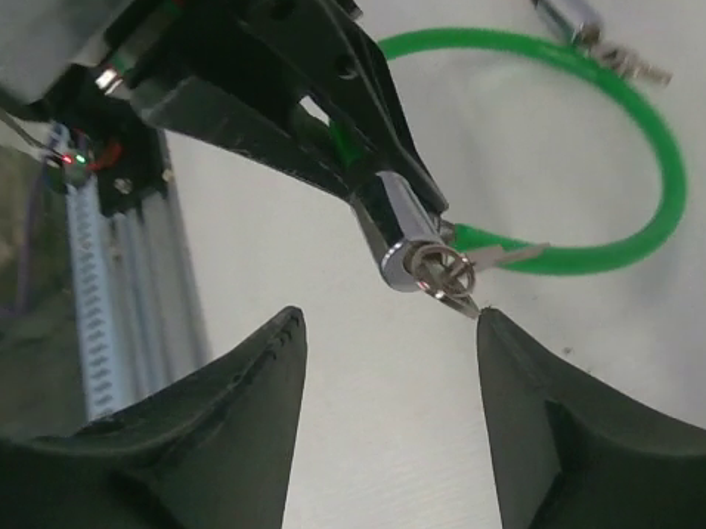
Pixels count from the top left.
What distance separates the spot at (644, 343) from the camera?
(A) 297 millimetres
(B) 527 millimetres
(A)
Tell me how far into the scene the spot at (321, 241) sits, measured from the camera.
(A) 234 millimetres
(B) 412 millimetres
(B)
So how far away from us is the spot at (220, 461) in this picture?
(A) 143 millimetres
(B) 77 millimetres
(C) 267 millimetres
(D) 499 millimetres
(B)
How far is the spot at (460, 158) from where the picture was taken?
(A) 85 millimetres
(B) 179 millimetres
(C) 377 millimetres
(C)
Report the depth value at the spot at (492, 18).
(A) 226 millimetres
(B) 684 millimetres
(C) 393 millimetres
(C)
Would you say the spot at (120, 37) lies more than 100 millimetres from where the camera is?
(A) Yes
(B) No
(A)
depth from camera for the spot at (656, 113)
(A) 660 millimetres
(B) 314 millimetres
(B)
